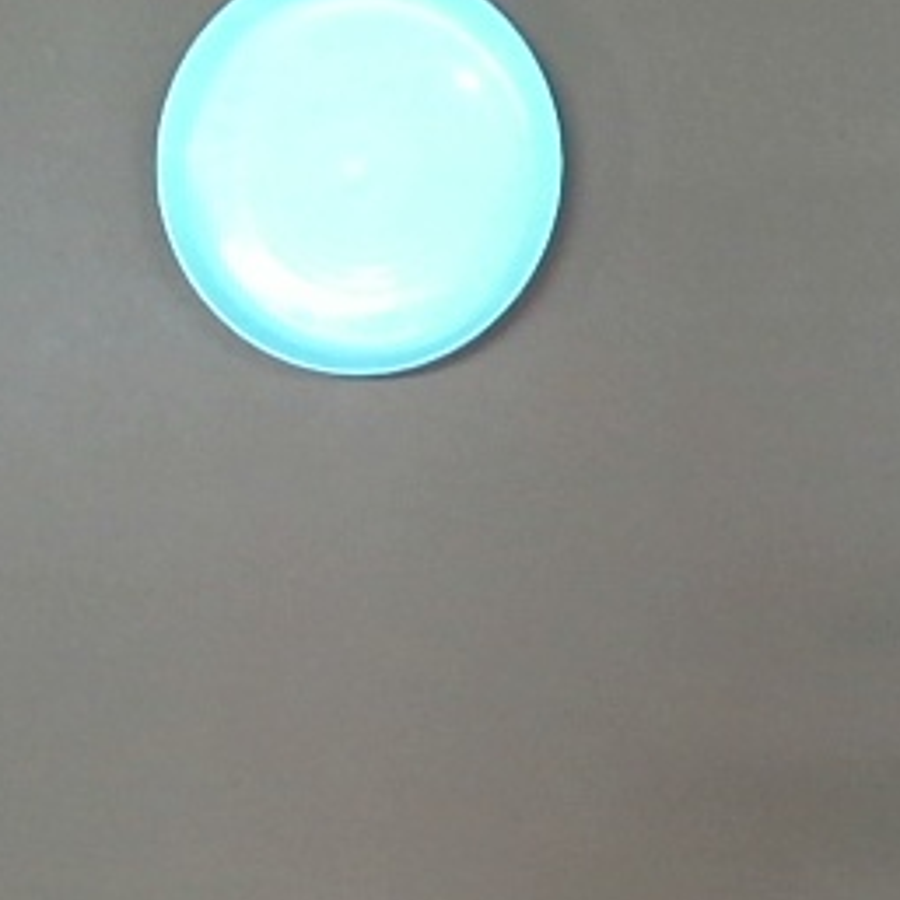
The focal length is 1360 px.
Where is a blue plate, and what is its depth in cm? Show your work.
Location: (358, 120)
Endpoints: (159, 164), (562, 164)
Apparent size = 562 − 159 = 403 px
Real size ≈ 18.4 cm
Depth = focal length × real size ÷ apparent size = 1360 × 18.4 ÷ 403 = 62.1 cm
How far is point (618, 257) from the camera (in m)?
0.630
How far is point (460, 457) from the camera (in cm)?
64.6
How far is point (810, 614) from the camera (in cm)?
64.7
